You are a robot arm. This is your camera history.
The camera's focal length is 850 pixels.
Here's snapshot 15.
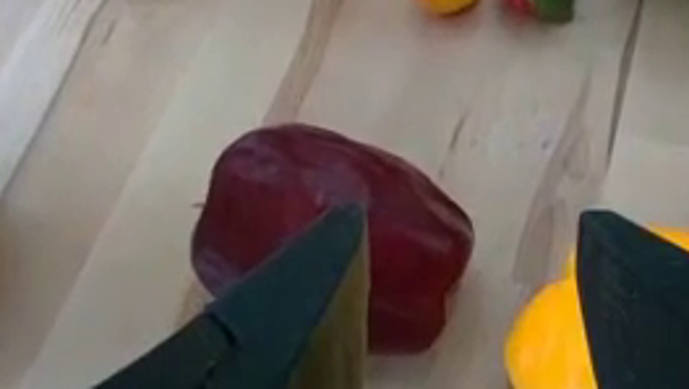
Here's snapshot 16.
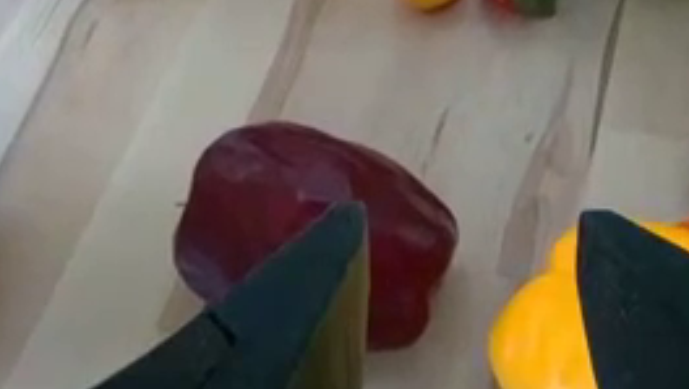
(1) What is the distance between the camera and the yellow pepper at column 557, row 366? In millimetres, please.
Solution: 205
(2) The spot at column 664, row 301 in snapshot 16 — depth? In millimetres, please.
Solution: 79
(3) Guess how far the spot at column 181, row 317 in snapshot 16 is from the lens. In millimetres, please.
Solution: 301
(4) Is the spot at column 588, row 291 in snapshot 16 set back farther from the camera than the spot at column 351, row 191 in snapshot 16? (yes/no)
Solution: no
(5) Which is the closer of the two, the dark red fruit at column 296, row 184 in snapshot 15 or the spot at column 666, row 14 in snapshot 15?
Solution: dark red fruit at column 296, row 184 in snapshot 15
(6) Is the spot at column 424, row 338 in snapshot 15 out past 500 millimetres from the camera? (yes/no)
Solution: no
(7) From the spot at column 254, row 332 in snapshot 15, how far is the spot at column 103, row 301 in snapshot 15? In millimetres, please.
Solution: 254
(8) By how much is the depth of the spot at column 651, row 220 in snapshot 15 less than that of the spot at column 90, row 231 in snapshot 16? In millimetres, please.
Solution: 46
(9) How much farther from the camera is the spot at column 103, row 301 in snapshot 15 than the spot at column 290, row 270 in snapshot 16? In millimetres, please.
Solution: 227
